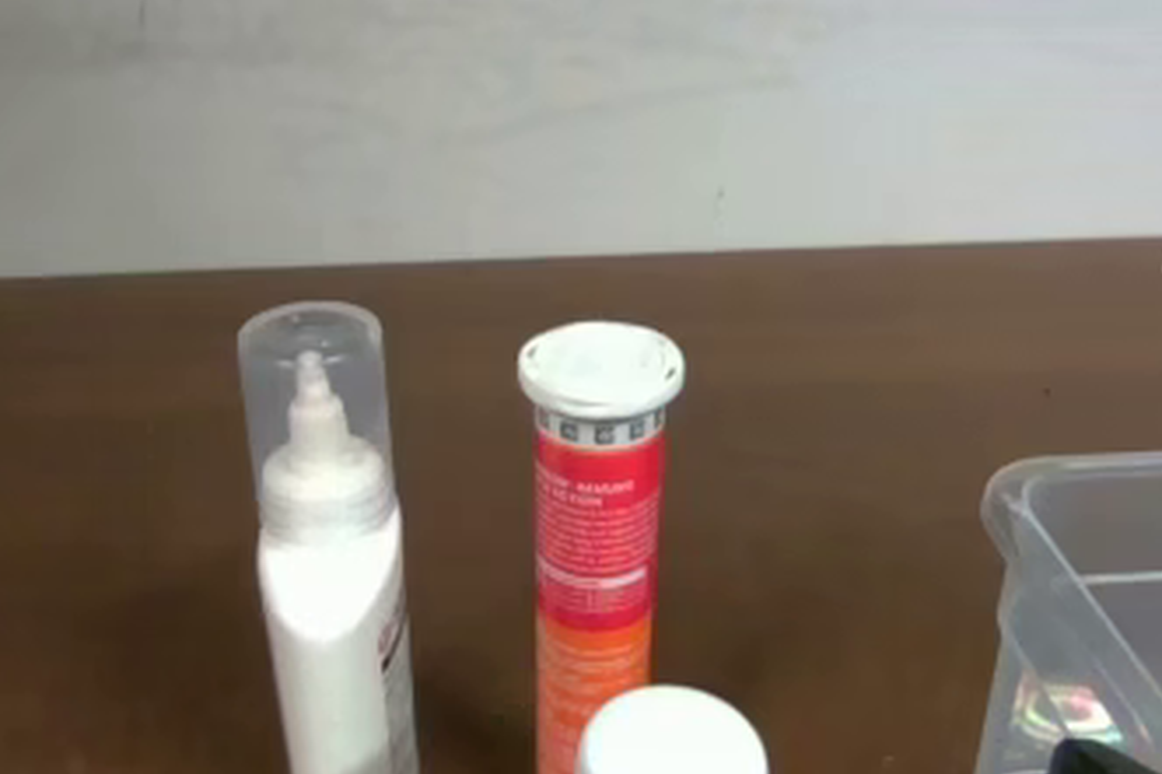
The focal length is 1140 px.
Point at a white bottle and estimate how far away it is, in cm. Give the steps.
Pixel: (330, 544)
Endpoints: (267, 628), (403, 618)
Size in pixels = √((403 - 267)² + (628 - 618)²) = 136 px
True size ≈ 2.9 cm
Distance from the camera = focal length × true size / size in pixels = 1140 × 2.9 / 136 = 24.3 cm
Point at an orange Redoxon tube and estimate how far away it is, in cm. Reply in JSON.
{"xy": [603, 369], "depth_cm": 23.5}
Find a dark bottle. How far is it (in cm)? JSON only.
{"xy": [673, 768], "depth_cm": 17.5}
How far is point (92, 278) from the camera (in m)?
0.62
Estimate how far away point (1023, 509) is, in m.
0.25
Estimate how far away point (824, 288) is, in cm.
58.4
